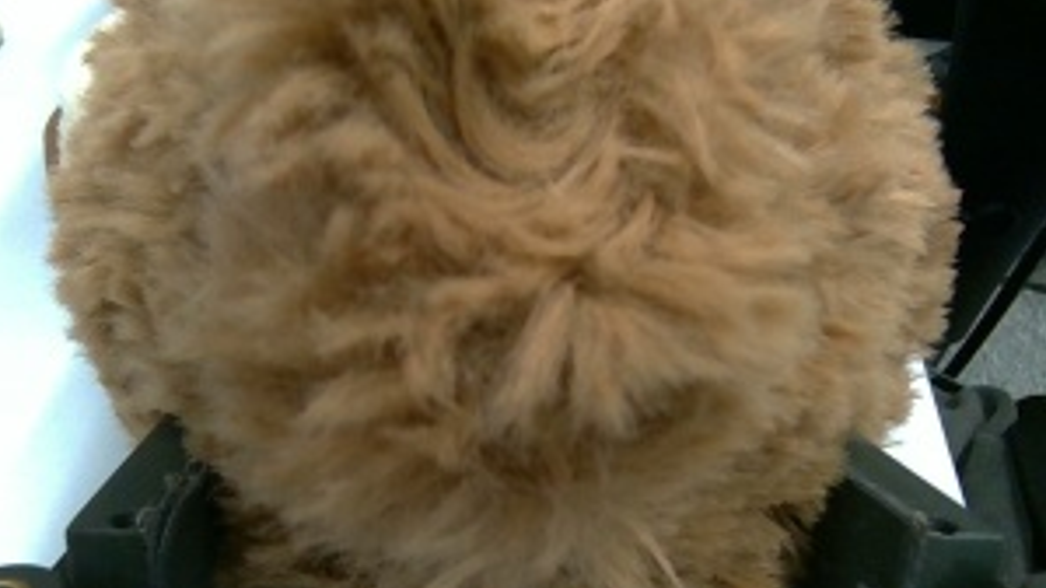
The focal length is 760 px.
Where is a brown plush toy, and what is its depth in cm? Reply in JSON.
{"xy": [502, 250], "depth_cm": 6.1}
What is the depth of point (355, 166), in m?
0.061
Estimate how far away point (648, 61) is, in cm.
6.2
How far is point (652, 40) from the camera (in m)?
0.062
